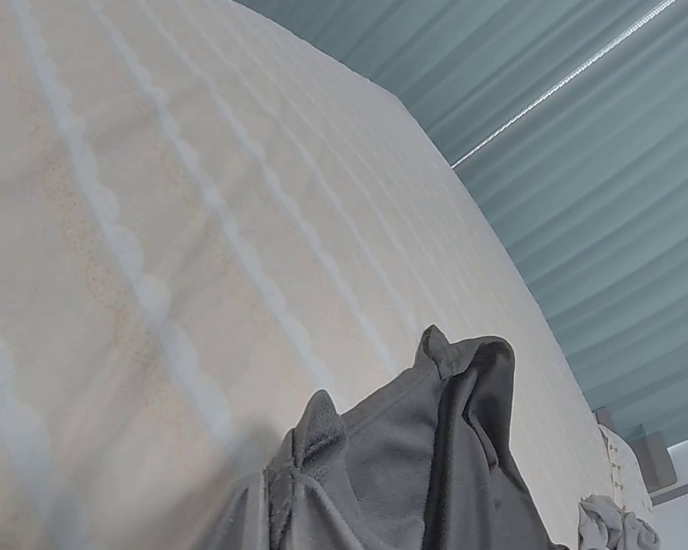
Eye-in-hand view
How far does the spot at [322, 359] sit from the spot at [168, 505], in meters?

It comes to 0.125 meters.

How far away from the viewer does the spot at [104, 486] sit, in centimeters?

I'd estimate 9.4 centimeters.

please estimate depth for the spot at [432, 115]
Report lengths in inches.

That's 60.0 inches.

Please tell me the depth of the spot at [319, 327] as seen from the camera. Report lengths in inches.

9.1 inches, roughly.

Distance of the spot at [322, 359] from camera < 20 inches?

Yes

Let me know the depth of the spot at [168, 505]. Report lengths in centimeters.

I'd say 10.8 centimeters.

